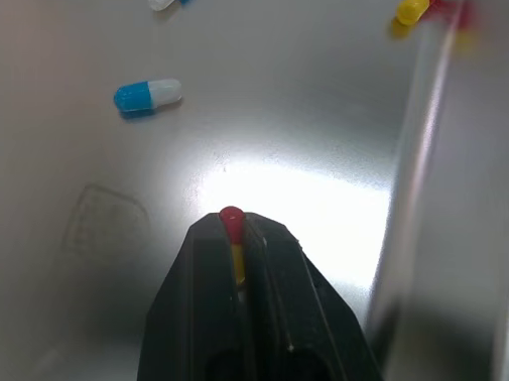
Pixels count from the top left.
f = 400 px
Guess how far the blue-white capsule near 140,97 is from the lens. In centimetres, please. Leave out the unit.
11.7
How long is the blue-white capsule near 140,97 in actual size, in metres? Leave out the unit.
0.020
